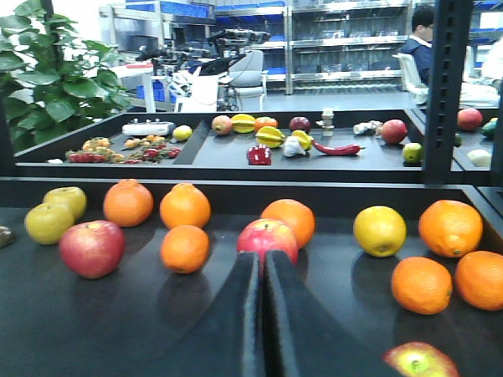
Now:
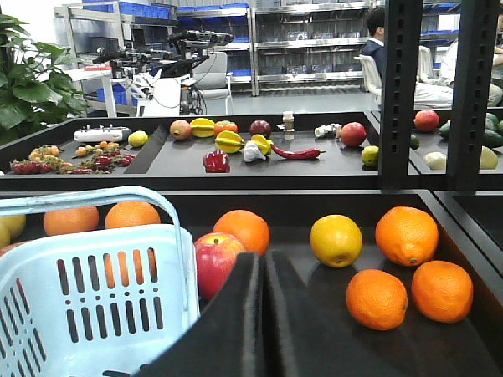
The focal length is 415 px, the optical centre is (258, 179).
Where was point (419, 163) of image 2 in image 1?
[463, 160]
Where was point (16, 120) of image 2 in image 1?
[66, 114]
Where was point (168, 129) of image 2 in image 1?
[210, 125]
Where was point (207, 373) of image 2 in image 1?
on the gripper
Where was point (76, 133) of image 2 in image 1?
[124, 126]
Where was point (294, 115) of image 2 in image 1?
[333, 112]
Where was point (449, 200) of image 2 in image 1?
[494, 195]
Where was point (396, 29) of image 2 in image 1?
[445, 27]
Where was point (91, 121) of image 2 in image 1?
[138, 116]
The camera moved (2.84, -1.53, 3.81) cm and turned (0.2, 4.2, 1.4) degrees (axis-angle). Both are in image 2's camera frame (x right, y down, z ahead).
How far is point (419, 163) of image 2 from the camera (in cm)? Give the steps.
In image 1: (463, 160)
Lens distortion: small
Without the rotation = (463, 160) rotated by (-0.2, -4.2, -1.4) degrees = (426, 158)
Parallax in x = 426 − 419 = 7 px, too small to triangulate
Depth by eye ≈ 93.0 cm
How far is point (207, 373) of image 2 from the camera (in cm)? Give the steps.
In image 1: it moves with the camera, so can't triangulate
Depth by eye ≈ 6.2 cm
